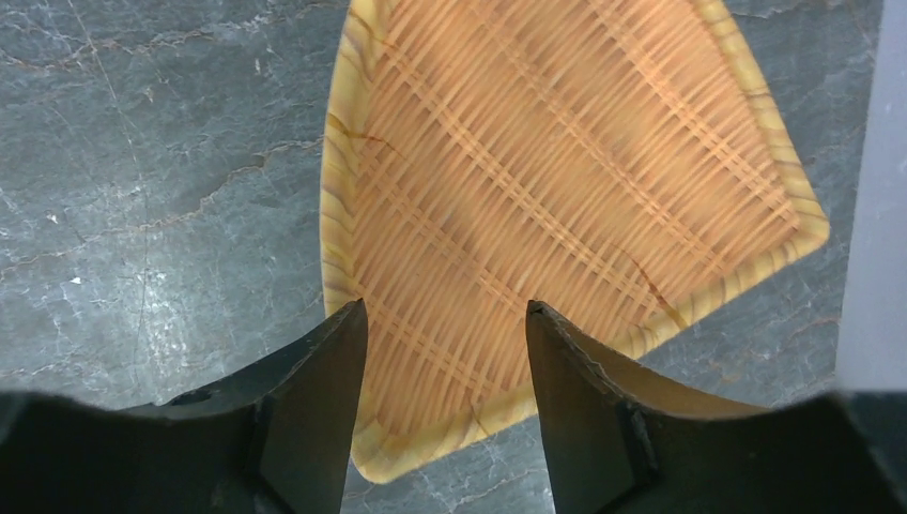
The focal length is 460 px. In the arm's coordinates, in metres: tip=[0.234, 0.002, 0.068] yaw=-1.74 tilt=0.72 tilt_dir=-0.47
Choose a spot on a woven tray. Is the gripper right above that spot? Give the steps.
Woven tray: at (562, 168)
Going straight down, the gripper lands at: (423, 281)
Error right in the picture ≈ 0.066 m
Error up in the picture ≈ 0.044 m
Picture right, in the arm's axes = (cos(yaw), sin(yaw)) = (cos(-1.74), sin(-1.74)) = (-0.168, -0.986)
Picture up, in the arm's axes = (-sin(yaw), cos(yaw)) = (0.986, -0.168)
Move = error right × picture right + error up × picture up = 0.066 × (-0.168, -0.986) + 0.044 × (0.986, -0.168) = (0.032, -0.072) m
Goal = tip + move = (0.234, 0.002) + (0.032, -0.072) = (0.266, -0.070) m
Distance to move = √(0.032² + (-0.072)²) = 0.079 m
Lined up (within 0.02 m)? 0.079 ≥ 0.02, so no
